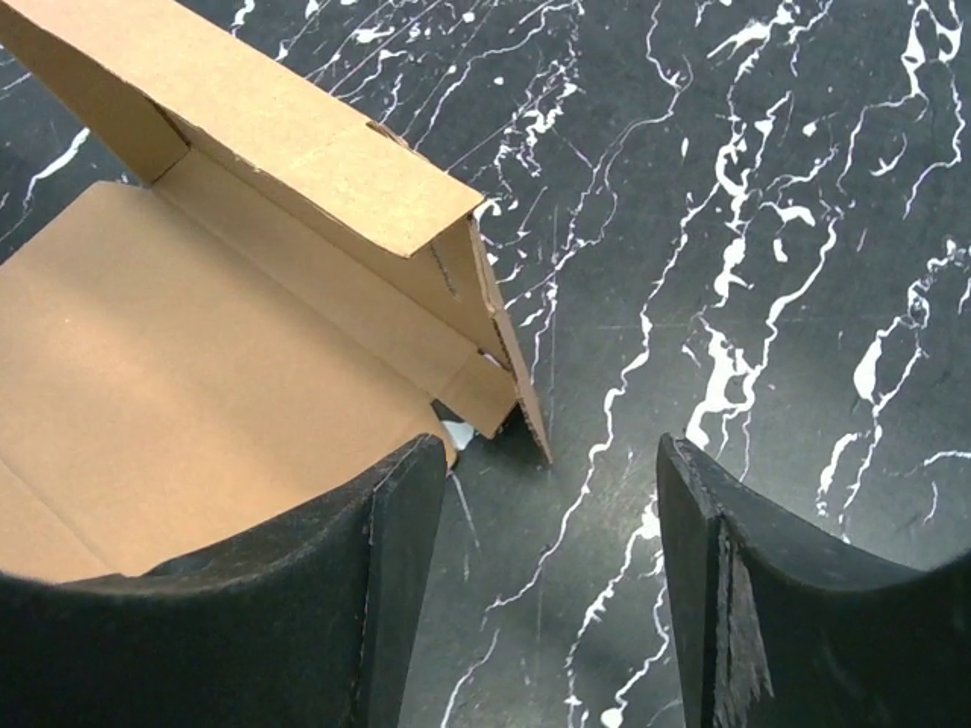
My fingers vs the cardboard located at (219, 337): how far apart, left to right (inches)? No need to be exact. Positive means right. -6
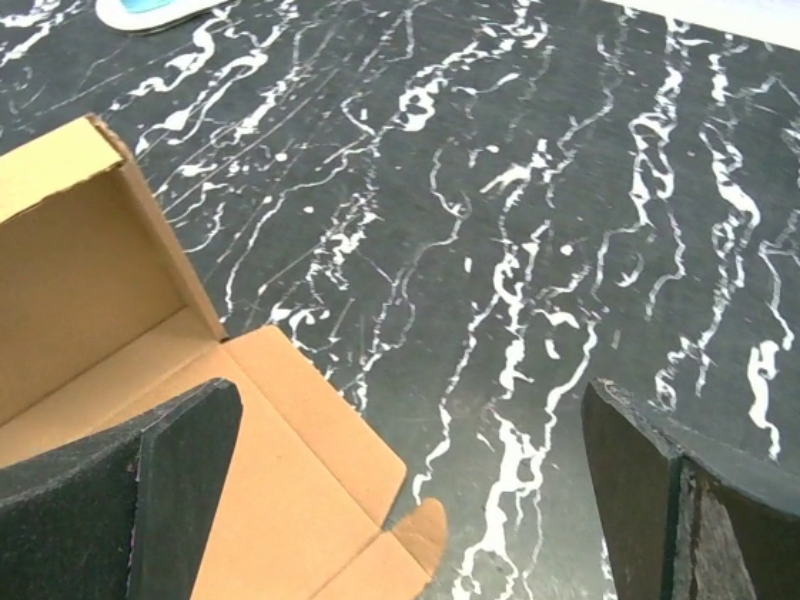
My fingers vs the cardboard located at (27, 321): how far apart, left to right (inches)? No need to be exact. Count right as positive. -6
